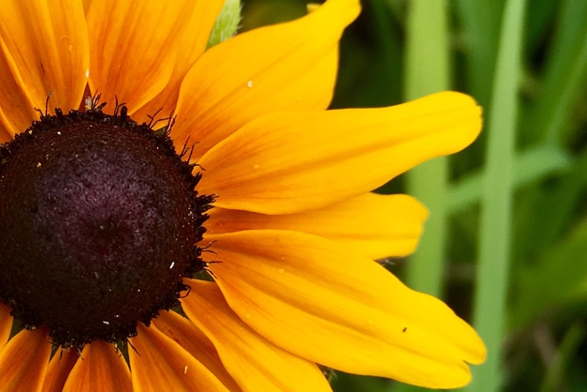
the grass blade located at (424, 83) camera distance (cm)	17
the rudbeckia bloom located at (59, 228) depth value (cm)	12
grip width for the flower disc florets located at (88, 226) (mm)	21
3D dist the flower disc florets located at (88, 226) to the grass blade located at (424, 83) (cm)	7
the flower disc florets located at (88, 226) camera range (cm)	12
